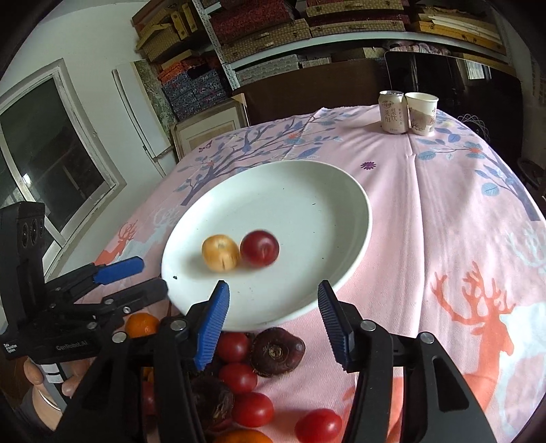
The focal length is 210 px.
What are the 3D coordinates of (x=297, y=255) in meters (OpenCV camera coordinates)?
(0.024, 0.024, 0.221)

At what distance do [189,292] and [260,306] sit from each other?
0.09 metres

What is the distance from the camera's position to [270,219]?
274 millimetres

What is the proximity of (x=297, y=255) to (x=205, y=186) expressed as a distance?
0.30m

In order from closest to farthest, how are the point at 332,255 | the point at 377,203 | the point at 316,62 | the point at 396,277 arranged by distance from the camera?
1. the point at 396,277
2. the point at 332,255
3. the point at 377,203
4. the point at 316,62

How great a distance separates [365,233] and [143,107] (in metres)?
1.69

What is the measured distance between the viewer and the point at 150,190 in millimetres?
1316

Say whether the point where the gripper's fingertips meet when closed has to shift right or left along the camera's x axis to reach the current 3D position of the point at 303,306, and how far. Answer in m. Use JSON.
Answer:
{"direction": "right", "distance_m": 0.020}

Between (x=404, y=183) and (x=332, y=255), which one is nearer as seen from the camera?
(x=332, y=255)

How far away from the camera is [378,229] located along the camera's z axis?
0.21 metres

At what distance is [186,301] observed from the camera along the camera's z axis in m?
0.20

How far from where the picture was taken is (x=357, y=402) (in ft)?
0.14

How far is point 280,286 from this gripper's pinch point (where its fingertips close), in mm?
73

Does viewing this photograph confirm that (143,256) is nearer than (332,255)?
No

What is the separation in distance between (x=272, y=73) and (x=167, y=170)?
1.05m

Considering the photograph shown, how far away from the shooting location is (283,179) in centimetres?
31.5

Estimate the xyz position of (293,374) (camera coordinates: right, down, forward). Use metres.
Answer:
(0.015, 0.113, 0.140)

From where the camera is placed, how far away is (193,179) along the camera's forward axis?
49.2 cm

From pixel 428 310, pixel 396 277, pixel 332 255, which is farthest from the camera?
pixel 332 255

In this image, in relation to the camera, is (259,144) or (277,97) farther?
(277,97)

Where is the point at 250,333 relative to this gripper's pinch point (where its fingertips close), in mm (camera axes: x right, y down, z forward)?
(-21, 49, 34)

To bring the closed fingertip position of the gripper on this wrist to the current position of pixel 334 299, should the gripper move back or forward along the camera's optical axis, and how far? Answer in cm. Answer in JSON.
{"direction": "back", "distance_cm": 3.3}

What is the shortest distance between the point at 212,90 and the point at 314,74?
732mm

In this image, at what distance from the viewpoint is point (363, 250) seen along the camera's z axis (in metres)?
0.16

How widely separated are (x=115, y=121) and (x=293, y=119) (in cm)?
127.5

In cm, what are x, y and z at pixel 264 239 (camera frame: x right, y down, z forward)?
(-1.0, 0.6, 20.8)

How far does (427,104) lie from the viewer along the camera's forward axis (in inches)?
10.45
